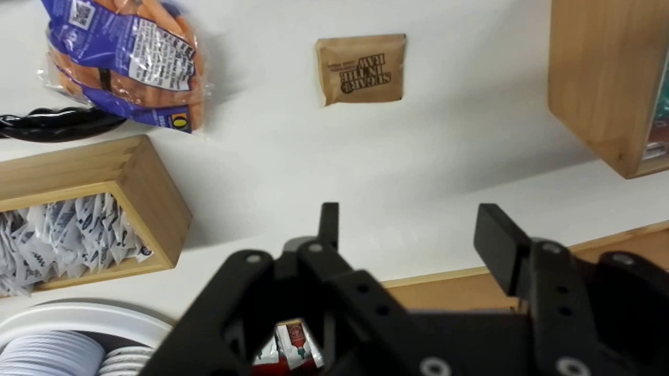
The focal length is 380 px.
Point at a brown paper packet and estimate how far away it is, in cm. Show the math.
Pixel: (362, 69)
Opposite edges: (318, 72), (403, 67)
Span in pixels = √((403 − 318)² + (72 − 67)²) = 85 px
True span ≈ 6.4 cm
Depth = focal length × true span / span in pixels = 380 × 6.4 / 85 = 28.6 cm
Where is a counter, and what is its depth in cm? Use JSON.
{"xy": [261, 167], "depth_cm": 34.1}
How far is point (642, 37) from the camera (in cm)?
19.1
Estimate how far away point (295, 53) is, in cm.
28.7
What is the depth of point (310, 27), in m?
0.277
